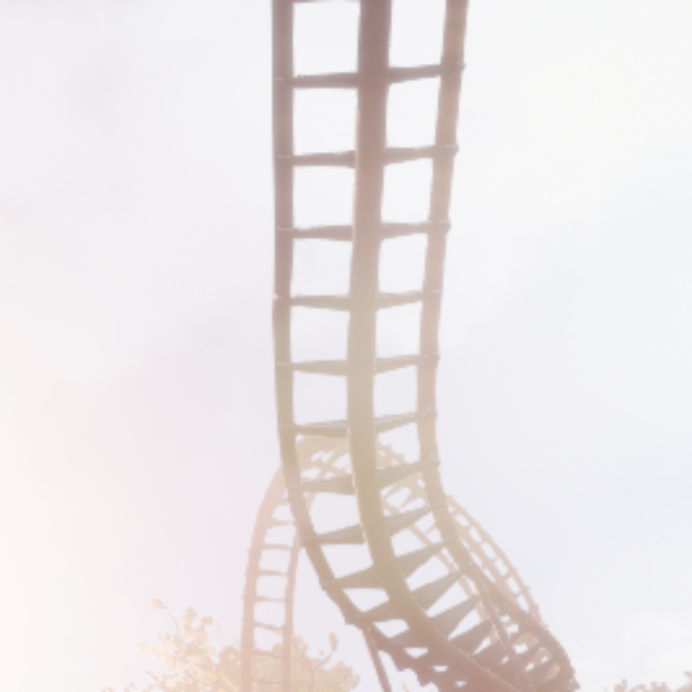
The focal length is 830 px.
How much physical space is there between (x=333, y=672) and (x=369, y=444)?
26342mm

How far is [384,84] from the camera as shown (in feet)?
35.2

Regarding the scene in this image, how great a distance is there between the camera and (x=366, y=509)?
40.0ft

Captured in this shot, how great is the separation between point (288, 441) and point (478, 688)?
6828 millimetres

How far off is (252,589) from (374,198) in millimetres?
18669

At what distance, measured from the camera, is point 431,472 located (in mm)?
13202

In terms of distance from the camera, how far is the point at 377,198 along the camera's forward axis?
11.1m

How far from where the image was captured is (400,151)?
1131 cm

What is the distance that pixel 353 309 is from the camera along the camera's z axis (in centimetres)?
1149

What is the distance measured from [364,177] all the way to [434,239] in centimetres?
175

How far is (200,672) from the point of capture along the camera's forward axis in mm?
36628

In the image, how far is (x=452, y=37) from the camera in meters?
11.5

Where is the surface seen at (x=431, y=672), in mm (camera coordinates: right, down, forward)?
(1652, 6394, 15985)

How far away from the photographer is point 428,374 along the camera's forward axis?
41.9ft

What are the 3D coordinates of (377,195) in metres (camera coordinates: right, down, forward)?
(0.27, -1.75, 11.10)

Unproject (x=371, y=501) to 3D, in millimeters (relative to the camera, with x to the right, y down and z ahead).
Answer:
(334, 2297, 12144)
